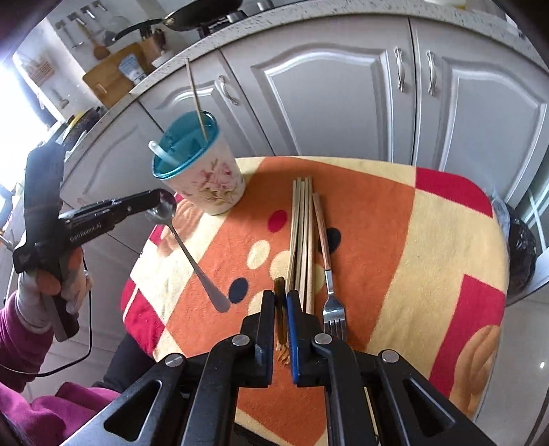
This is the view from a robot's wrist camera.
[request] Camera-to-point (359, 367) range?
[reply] 0.061 m
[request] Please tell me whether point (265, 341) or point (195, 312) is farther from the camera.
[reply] point (195, 312)
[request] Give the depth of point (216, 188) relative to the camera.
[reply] 0.301 m
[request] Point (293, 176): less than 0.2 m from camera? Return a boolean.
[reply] false
